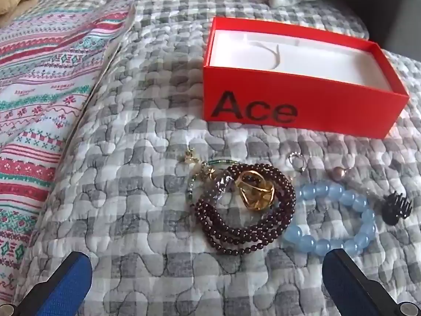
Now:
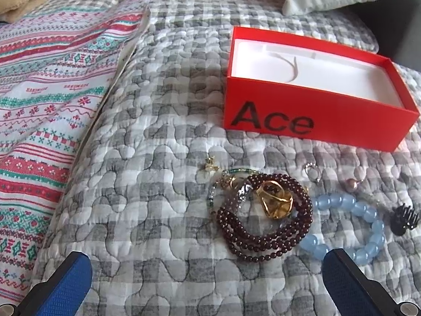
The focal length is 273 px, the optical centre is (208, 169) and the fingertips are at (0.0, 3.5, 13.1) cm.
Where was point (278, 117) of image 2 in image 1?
[259, 106]
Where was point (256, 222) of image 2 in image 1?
[236, 213]
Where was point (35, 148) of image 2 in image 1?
[22, 148]
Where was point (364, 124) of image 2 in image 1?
[351, 110]
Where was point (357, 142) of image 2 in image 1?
[345, 129]
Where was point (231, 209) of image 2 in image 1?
[209, 201]
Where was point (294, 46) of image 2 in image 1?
[277, 35]
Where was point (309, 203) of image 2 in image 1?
[292, 193]
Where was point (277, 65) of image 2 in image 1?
[259, 54]
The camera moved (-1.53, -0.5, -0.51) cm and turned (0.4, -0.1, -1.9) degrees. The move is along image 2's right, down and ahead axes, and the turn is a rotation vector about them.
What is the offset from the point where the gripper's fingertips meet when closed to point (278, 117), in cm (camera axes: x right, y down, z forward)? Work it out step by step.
Match in image 1: (259, 106)
Lens distortion: small
With the camera's turn undone = (259, 106) rotated by (-0.4, 0.1, 1.9) degrees = (261, 110)
Shift in x = 261 - 278 = -17 px
Pixels from centre = 261 - 208 = 53 px
Depth = (focal length · move right - pixels from centre · move ahead) / shift = (273 · (-1.53) - 53 · (-0.51)) / (-17) = (-417.69 - (-27.03)) / (-17) = -390.66 / (-17) = 23.0 cm
Right of the camera ≈ 6.1 cm
Down from the camera ≈ -4.6 cm
From the fingertips = (right, down, depth) - fingertips = (6.1, -4.6, 23.0) - (0.0, 3.5, 13.1) = (6.1, -8.1, 9.9) cm
Between the fingers? no
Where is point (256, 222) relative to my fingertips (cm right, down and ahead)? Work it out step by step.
Match in image 1: (236, 213)
Lens distortion: small
With the camera's turn undone = (236, 213) rotated by (-0.4, 0.1, 1.9) degrees = (235, 216)
Shift in x = 235 - 256 = -21 px
Pixels from centre = 235 - 208 = 27 px
Depth = (focal length · move right - pixels from centre · move ahead) / shift = (273 · (-1.53) - 27 · (-0.51)) / (-21) = (-417.69 - (-13.77)) / (-21) = -403.92 / (-21) = 19.2 cm
Right of the camera = (x - centre x) · depth / focal length = (256 - 208) · 19.2 / 273 = 3.4 cm
Down from the camera = (y - centre y) · depth / focal length = (222 - 169) · 19.2 / 273 = 3.7 cm
From the fingertips = (right, down, depth) - fingertips = (3.4, 3.7, 19.2) - (0.0, 3.5, 13.1) = (3.4, 0.2, 6.1) cm
Between the fingers? no
